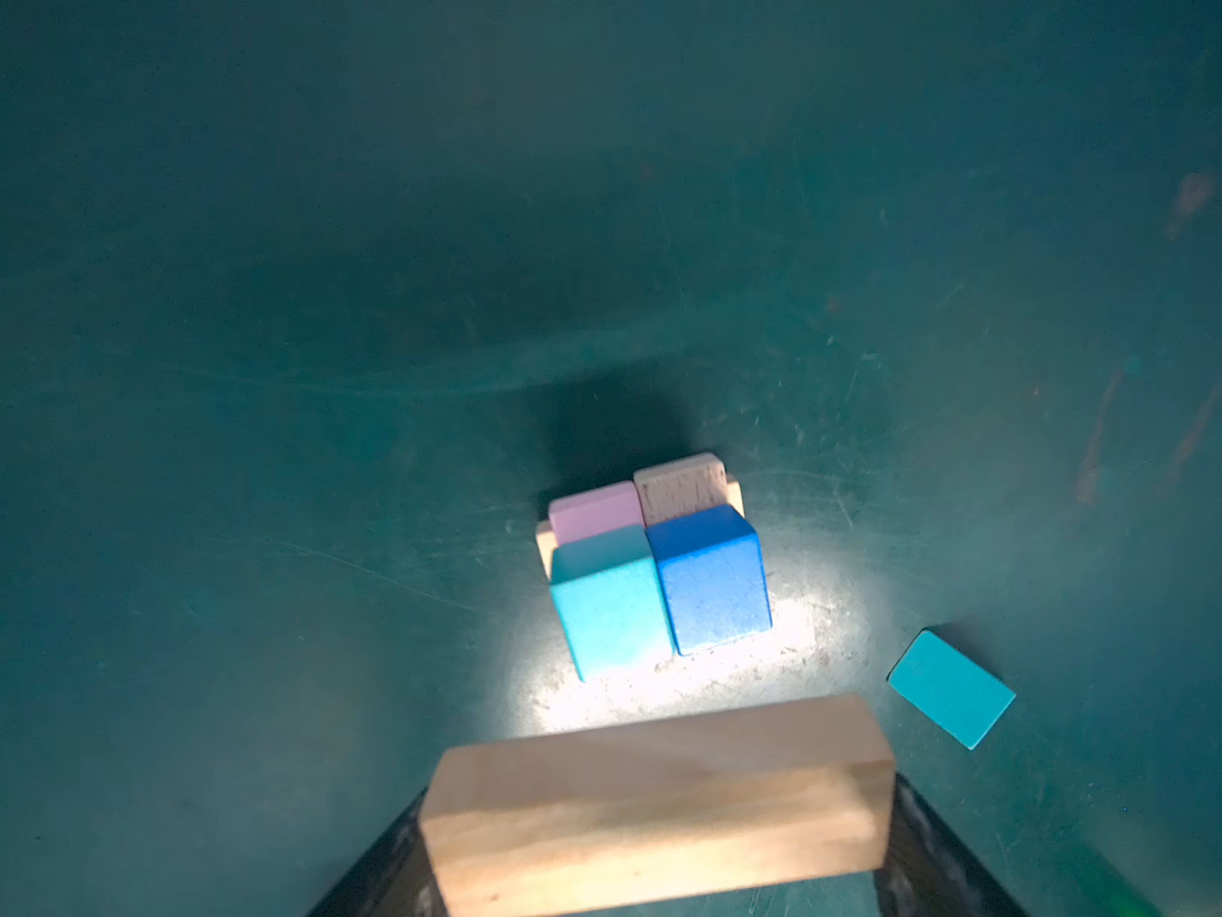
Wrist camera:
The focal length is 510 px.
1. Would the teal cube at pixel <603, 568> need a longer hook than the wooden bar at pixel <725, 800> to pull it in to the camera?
Yes.
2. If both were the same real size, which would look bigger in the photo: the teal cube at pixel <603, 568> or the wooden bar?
The wooden bar.
